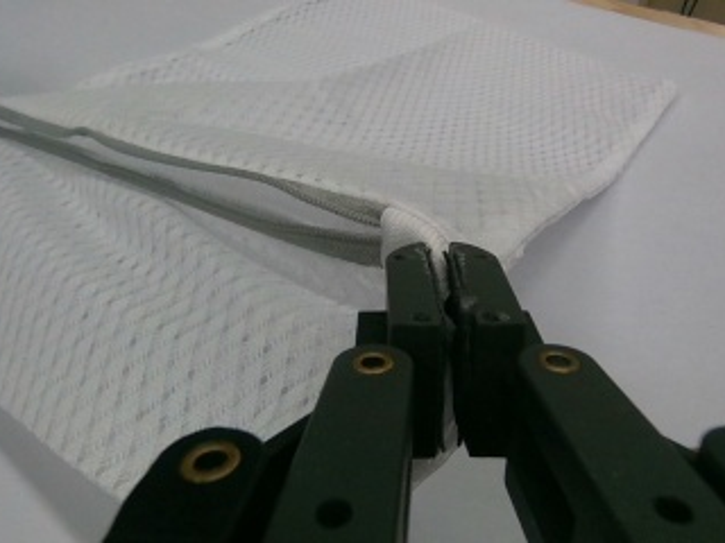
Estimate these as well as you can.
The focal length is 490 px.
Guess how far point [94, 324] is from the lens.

7.0 inches

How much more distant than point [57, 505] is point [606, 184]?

3.2 inches

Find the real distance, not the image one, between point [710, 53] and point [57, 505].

17.2 inches

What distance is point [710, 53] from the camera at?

12.7 inches

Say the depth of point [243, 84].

11.7 inches

